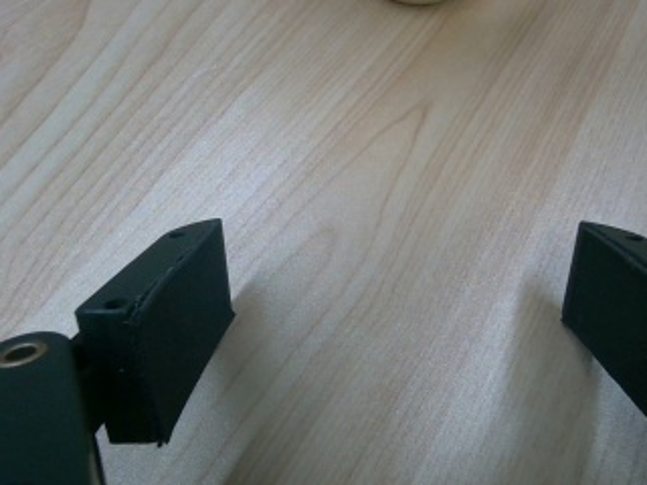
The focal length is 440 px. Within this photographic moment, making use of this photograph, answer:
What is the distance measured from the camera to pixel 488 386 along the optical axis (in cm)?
9.2

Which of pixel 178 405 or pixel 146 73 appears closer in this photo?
pixel 178 405

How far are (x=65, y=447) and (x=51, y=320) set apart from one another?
6.9 centimetres

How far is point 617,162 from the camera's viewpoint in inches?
4.49

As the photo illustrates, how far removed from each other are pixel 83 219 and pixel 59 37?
0.073m

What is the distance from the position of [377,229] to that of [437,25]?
3.14 inches

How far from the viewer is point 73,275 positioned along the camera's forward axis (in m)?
0.113

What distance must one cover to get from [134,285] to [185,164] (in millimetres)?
63

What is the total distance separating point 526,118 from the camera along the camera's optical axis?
123mm

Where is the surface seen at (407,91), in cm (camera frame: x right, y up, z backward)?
(2.6, 4.6, -13.1)

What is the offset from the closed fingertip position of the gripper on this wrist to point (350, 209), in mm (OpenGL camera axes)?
(-12, 16, -2)

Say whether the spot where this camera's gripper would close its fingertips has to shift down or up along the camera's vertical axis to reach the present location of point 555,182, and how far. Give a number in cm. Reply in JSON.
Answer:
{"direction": "up", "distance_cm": 2.4}

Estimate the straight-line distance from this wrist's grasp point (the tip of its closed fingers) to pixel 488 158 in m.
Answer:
0.041

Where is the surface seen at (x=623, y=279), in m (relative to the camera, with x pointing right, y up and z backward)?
(0.051, -0.006, -0.070)

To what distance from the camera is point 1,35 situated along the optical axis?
0.153m

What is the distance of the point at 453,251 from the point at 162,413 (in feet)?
0.237

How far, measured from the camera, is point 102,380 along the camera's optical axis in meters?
0.067

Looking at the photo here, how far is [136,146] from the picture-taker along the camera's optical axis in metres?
0.129

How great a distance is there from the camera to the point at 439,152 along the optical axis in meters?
0.120

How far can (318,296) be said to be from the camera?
105 mm

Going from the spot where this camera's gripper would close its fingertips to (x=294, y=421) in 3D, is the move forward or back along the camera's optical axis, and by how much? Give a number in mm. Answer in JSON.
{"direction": "back", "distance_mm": 19}

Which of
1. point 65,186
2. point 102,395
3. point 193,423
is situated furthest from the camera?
point 65,186

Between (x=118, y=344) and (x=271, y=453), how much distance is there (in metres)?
0.043

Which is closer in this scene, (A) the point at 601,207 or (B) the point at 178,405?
(B) the point at 178,405

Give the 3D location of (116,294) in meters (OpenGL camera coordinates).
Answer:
(-0.030, -0.008, -0.067)

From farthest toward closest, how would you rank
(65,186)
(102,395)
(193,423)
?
(65,186), (193,423), (102,395)
